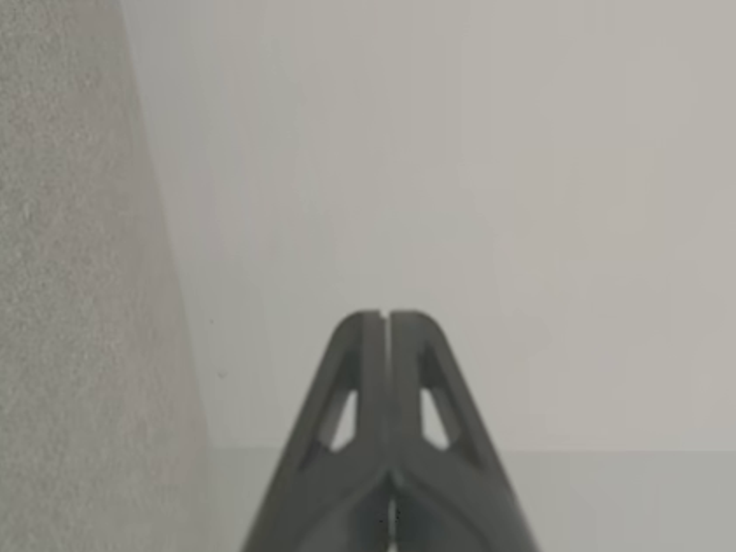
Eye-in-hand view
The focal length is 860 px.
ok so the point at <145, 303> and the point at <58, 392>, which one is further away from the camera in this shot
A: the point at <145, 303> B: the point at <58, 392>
A
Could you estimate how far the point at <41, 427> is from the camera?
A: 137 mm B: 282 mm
B
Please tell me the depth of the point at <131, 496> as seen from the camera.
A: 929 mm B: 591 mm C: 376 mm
C
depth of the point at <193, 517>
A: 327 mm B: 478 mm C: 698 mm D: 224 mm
B
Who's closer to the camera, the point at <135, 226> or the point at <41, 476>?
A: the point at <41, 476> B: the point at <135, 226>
A
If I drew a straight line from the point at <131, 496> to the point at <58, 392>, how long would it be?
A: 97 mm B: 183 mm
A
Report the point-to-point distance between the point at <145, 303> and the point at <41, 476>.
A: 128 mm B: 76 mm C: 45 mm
A
